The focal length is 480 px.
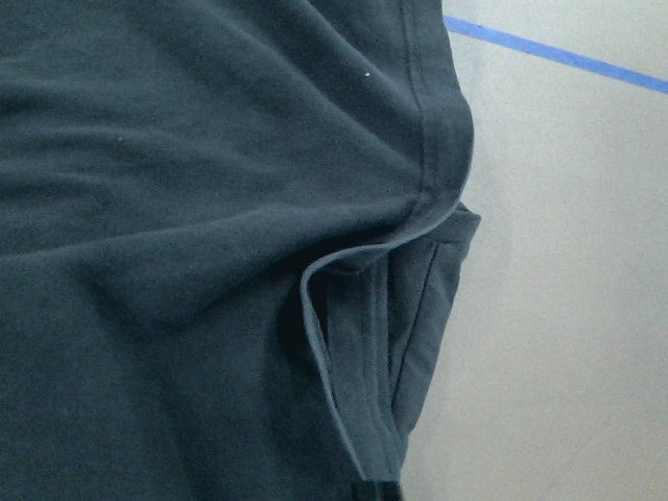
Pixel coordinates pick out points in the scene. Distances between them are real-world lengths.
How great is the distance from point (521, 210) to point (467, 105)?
64 mm

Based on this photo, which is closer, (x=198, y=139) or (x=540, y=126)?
(x=198, y=139)

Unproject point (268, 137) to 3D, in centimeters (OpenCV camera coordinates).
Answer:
(-2.9, -4.8, 20.7)

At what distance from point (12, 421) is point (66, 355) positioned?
0.025 m

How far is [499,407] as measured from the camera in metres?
0.212

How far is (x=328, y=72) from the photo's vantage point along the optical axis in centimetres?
21.8

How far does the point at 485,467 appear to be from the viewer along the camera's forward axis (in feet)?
0.666

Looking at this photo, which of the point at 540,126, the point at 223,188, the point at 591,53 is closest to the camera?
the point at 223,188

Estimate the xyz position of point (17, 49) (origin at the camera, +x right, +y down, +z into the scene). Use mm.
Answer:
(-130, -82, 197)

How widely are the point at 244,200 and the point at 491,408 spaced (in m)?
0.139

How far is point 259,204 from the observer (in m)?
0.195

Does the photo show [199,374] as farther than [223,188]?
No

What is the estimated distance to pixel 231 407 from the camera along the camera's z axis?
0.173 m

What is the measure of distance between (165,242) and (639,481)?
9.13 inches

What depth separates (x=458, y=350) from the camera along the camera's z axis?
0.216 meters

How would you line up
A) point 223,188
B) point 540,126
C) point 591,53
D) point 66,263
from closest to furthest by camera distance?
point 66,263
point 223,188
point 540,126
point 591,53

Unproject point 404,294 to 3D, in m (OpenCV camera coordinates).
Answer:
(0.029, 0.019, 0.202)

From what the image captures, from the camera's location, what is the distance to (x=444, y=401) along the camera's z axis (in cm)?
20.7

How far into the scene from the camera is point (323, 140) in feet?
0.687

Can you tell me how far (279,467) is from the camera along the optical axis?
0.564 ft

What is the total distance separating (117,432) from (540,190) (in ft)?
0.734

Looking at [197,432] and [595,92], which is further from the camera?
[595,92]

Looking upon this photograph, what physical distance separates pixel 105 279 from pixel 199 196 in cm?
4.7
